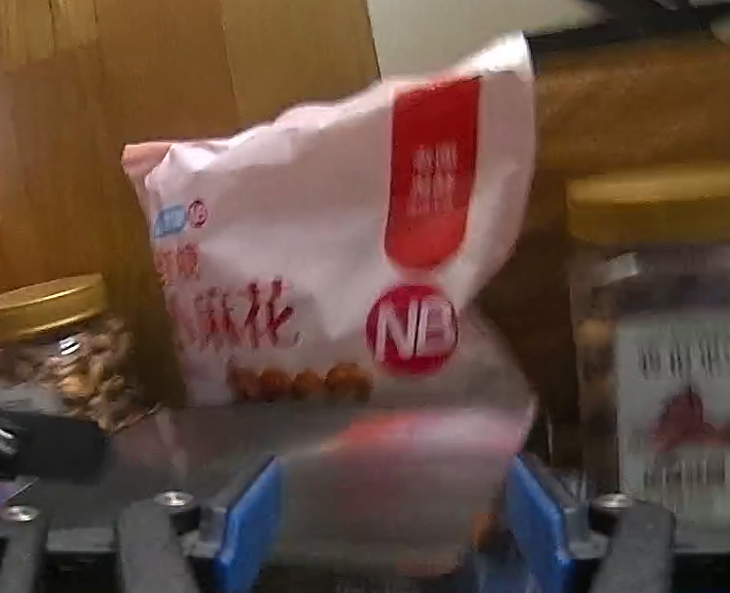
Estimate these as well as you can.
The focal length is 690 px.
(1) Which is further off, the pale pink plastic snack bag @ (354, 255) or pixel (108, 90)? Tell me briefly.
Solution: Pixel (108, 90), I'd say.
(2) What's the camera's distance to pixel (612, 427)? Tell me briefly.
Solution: Roughly 28.1 centimetres from the viewpoint.
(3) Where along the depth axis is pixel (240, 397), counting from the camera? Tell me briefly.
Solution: Around 35.7 centimetres.
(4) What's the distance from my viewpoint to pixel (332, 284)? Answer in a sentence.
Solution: Its depth is about 33.0 centimetres.
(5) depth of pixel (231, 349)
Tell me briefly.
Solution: Roughly 35.5 centimetres from the viewpoint.
